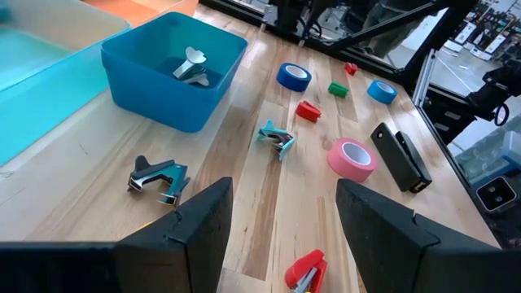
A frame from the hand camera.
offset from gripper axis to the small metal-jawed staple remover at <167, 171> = 9.9 centimeters to the left and 4.7 centimeters down
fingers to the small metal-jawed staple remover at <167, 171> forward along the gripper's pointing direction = 12.5 centimeters
